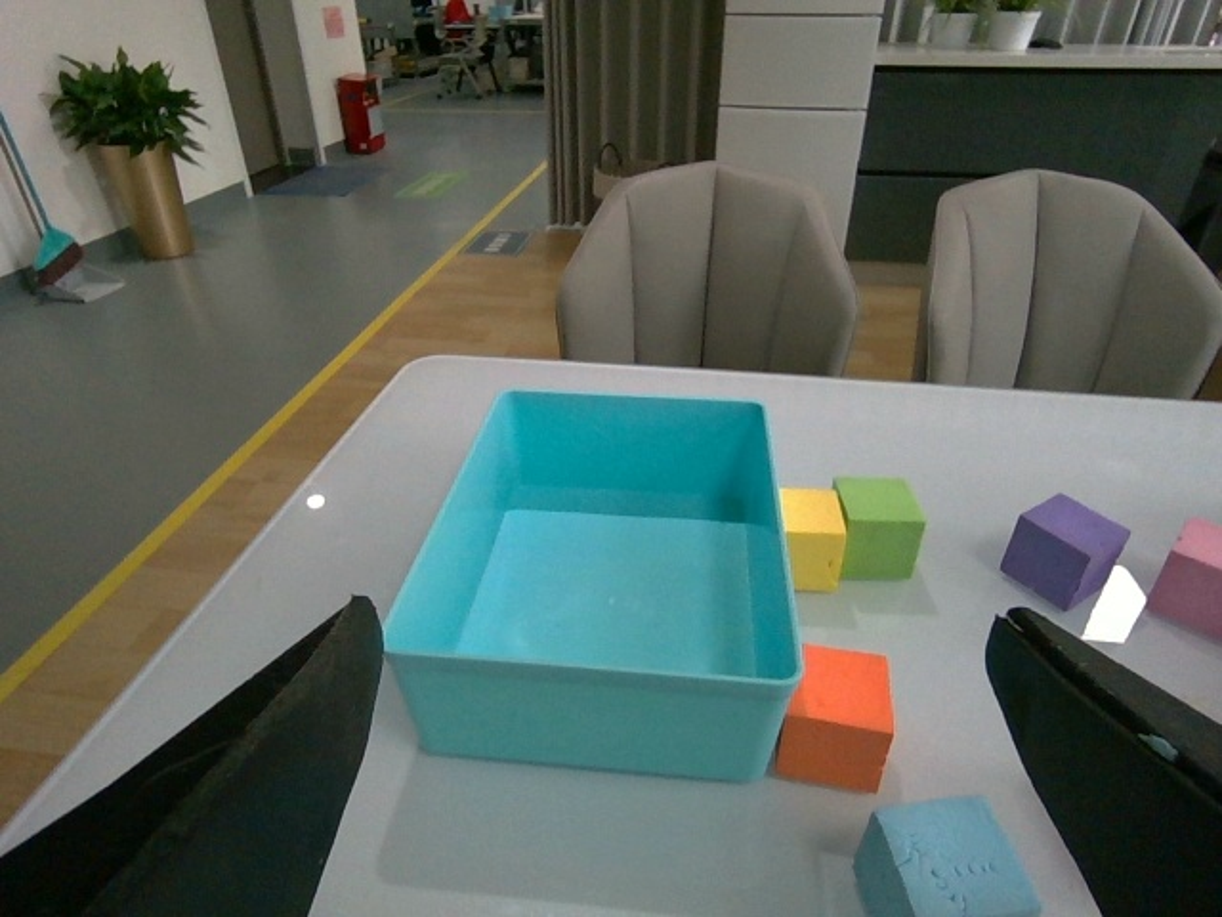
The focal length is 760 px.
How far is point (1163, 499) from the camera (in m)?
0.721
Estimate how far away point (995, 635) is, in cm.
10.1
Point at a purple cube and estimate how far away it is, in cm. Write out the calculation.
Position in the image: (1062, 553)
Opposite edges: (1016, 526), (1106, 576)
Apparent size = √((1106 - 1016)² + (576 - 526)²) = 103 px
Physical size ≈ 7.5 cm
Depth = focal length × physical size / apparent size = 760 × 7.5 / 103 = 55.3 cm
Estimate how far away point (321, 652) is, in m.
0.086
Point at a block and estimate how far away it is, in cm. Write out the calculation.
Position in the image: (936, 858)
Opposite edges: (856, 856), (1016, 856)
Apparent size = 1016 - 856 = 160 px
Physical size ≈ 7.8 cm
Depth = focal length × physical size / apparent size = 760 × 7.8 / 160 = 37.0 cm
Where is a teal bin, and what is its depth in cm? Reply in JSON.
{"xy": [592, 612], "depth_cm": 58.8}
